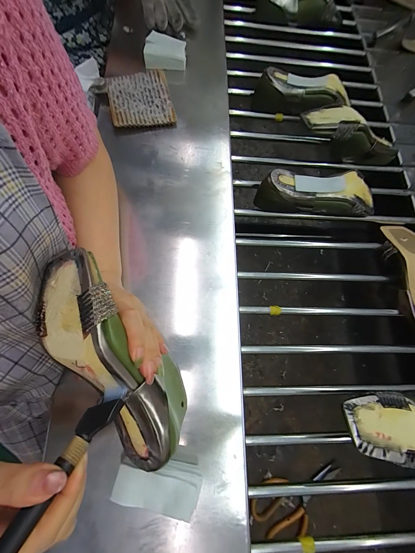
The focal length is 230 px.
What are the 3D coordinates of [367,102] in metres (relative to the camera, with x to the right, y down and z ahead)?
(0.395, -0.428, 0.564)

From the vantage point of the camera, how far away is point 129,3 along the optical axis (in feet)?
1.615

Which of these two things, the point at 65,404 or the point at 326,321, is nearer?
the point at 65,404

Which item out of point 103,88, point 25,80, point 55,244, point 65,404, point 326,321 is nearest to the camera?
point 25,80

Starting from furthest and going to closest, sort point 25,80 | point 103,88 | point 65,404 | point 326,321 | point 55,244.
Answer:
point 326,321
point 103,88
point 65,404
point 55,244
point 25,80

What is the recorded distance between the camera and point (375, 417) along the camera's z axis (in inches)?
11.72

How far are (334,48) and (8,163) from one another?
2.729 ft

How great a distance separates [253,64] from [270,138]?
0.224 metres

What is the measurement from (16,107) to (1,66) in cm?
2.3

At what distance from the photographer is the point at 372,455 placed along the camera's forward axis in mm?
284

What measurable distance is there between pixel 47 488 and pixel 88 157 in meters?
0.315

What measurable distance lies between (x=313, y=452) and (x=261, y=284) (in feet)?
1.287

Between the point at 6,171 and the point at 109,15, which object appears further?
the point at 109,15

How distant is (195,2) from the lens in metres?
0.504

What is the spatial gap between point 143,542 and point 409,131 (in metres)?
0.884

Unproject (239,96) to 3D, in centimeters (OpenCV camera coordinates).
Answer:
(7.7, -42.7, 54.4)

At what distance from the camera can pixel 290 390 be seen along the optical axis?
0.364 meters

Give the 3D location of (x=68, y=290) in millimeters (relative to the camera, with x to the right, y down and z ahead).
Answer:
(-128, 13, 211)

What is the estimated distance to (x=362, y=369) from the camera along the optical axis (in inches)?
22.36

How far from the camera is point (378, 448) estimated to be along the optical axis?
0.286 meters

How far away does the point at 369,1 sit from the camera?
2.176 feet

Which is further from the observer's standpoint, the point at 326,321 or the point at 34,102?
the point at 326,321

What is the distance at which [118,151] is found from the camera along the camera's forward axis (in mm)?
403
